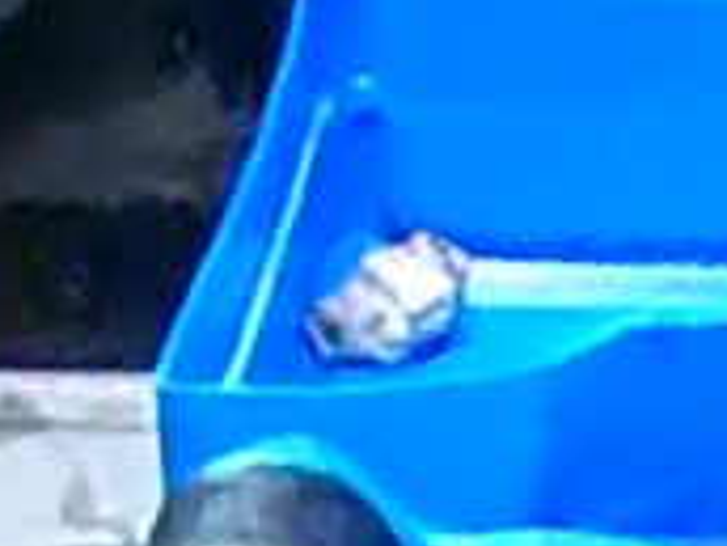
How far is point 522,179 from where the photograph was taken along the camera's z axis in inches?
22.20

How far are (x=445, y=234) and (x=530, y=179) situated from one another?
23 millimetres

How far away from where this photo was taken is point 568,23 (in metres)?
0.545

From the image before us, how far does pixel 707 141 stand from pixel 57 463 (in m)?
0.158

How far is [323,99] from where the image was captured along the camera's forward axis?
0.550m

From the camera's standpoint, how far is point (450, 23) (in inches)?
21.35

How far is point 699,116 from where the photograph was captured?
55.8cm

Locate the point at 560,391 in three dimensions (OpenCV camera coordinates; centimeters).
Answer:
(3.1, 1.9, 41.0)

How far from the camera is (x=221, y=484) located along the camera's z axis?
38.7 centimetres

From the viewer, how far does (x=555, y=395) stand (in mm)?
411

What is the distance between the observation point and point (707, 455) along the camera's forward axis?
430 millimetres

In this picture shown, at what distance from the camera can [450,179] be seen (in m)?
0.561

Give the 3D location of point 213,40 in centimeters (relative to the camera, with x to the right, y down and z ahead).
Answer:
(-4.0, -6.2, 68.3)

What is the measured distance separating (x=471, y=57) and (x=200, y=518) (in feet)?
0.633

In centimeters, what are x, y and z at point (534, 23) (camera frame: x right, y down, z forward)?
(3.6, -5.3, 54.5)

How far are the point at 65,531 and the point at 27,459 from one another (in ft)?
0.090
